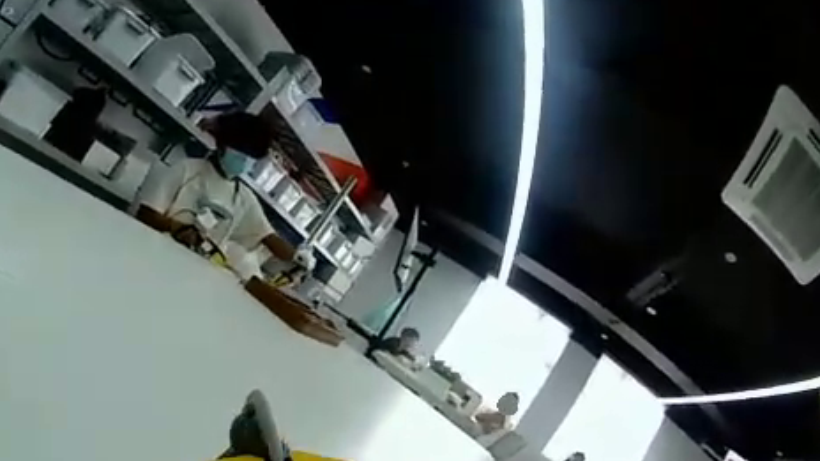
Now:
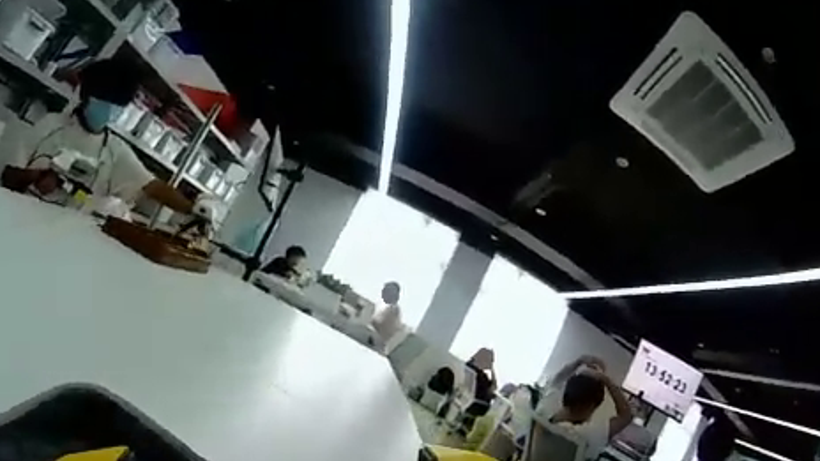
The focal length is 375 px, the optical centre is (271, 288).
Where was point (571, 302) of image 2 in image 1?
[668, 409]
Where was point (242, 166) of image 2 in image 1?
[370, 241]
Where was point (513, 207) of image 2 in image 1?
[625, 305]
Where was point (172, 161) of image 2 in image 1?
[304, 227]
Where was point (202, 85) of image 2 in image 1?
[339, 155]
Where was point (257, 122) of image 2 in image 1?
[387, 198]
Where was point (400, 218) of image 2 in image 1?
[515, 309]
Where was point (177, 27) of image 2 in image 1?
[319, 95]
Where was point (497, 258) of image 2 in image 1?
[604, 359]
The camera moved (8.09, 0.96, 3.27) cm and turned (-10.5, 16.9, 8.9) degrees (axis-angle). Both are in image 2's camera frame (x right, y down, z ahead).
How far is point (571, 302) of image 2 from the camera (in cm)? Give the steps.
Same point in image 1: (668, 409)
Lens distortion: too large to triangulate
Depth: about 518.7 cm
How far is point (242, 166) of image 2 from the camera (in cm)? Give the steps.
Same point in image 1: (370, 241)
Lens distortion: small
With the camera's turn undone = (370, 241) rotated by (10.5, -16.9, -8.9) degrees = (245, 165)
Shift in x = 245 - 242 = 3 px, too small to triangulate
Depth: about 462.5 cm
